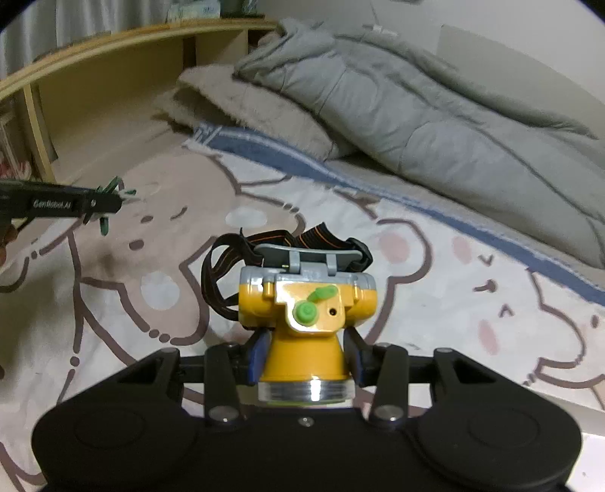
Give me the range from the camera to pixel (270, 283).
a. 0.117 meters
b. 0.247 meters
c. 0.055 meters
a
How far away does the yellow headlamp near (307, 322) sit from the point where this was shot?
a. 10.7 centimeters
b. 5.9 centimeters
a
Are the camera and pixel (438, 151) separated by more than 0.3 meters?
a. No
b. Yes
b
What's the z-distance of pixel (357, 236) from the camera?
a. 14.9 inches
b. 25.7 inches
a
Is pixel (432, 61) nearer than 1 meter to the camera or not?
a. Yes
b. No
a
